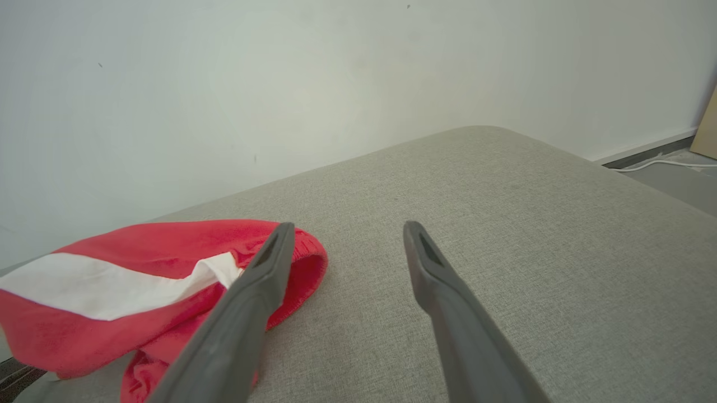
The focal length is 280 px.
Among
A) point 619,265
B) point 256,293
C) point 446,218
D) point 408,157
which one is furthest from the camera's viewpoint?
point 408,157

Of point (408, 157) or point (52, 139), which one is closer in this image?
point (408, 157)

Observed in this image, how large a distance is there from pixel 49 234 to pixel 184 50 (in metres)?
0.507

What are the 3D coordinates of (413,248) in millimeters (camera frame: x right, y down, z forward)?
(20, 17, 96)

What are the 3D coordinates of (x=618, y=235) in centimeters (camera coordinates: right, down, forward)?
(20.3, 2.8, 20.7)

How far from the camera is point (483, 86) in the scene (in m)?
0.585

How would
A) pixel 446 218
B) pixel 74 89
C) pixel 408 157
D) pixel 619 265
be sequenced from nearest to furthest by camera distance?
pixel 619 265 < pixel 446 218 < pixel 408 157 < pixel 74 89

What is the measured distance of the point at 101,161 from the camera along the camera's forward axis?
519 millimetres

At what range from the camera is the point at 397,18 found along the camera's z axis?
0.498 metres

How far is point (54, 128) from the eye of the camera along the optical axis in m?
0.478

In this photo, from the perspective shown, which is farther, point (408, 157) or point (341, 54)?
point (341, 54)

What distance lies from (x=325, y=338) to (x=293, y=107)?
1.501 ft

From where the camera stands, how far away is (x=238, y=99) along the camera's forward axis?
0.516 meters

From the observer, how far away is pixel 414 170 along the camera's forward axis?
0.357m

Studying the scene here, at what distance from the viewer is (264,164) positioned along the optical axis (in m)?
0.581

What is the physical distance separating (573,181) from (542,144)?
115 millimetres

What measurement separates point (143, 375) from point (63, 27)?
1.933 ft

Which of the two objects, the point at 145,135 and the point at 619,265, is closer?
the point at 619,265

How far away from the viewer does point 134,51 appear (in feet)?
1.479

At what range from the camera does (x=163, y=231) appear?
8.52 inches

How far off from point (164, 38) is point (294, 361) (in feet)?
1.790

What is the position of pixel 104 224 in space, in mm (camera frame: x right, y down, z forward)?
(-543, 54, 576)

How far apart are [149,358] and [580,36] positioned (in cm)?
85.0
